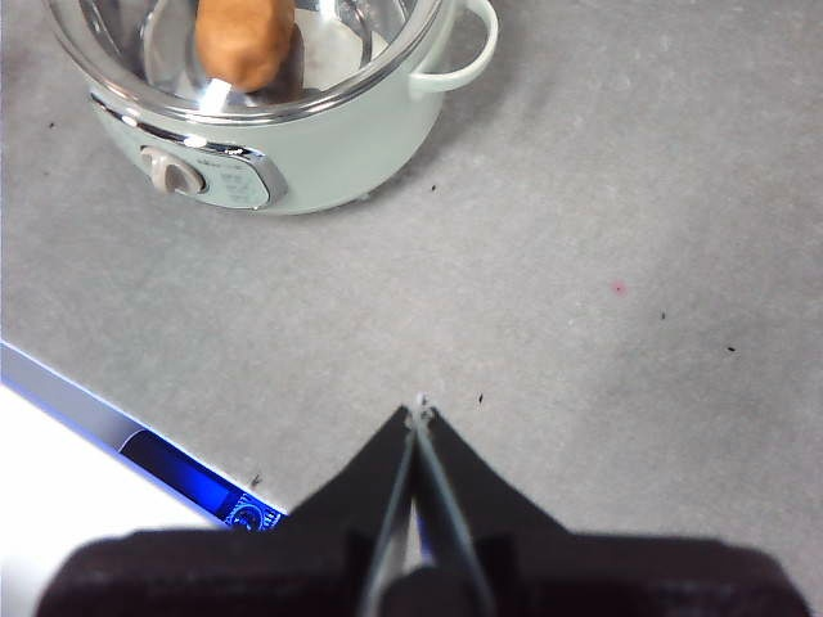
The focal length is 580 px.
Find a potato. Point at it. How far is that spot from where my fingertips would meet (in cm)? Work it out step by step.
Where the fingertips would meet: pixel (421, 418), depth ≈ 13.4 cm
Potato: pixel (243, 39), depth ≈ 35.7 cm
Ahead = object depth − fingertip depth = 35.7 − 13.4 = 22.3 cm
Right of the fingertips ≈ -10.9 cm
Down from the fingertips ≈ -19.0 cm
Straight-line distance = √(ahead² + right² + down²) = √(22.3² + (-10.9)² + (-19.0)²) = 31.3 cm
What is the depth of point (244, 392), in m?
0.408
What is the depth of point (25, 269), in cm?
42.3
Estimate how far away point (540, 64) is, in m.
0.481
